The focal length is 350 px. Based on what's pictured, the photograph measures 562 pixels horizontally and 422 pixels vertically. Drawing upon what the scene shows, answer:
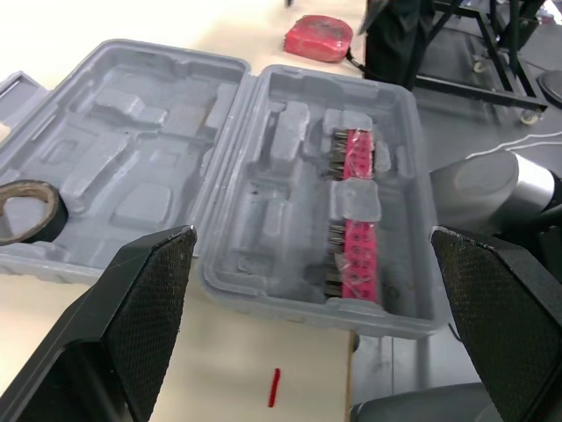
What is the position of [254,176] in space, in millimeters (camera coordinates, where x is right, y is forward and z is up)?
(-17, 215, 23)

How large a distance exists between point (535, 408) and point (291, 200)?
0.160 m

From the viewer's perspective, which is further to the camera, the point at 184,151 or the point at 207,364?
the point at 184,151

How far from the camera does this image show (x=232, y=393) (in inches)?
5.92

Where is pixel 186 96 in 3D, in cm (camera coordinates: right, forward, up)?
(-7.1, 26.1, 8.8)

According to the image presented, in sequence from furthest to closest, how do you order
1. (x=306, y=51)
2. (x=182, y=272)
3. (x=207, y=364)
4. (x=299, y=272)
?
(x=306, y=51) → (x=299, y=272) → (x=207, y=364) → (x=182, y=272)

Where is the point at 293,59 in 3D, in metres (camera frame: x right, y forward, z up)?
(0.012, 0.329, 0.146)

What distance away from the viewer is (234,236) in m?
0.188

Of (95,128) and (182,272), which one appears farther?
(95,128)

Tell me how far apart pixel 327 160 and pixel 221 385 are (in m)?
0.150

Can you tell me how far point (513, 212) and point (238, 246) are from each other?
0.266 meters

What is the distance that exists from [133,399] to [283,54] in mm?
328

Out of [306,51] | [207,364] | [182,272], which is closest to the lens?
[182,272]

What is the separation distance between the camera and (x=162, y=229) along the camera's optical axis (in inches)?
7.35

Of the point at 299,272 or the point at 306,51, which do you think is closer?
the point at 299,272

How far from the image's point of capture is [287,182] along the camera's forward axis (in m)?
0.218

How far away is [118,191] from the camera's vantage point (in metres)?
0.198

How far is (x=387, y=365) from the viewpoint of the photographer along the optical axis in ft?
2.789

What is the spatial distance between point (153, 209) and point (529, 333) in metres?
0.177

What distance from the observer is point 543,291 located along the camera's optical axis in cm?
6.3

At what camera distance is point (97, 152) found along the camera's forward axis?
0.209 metres

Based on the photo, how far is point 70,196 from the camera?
18.9 cm
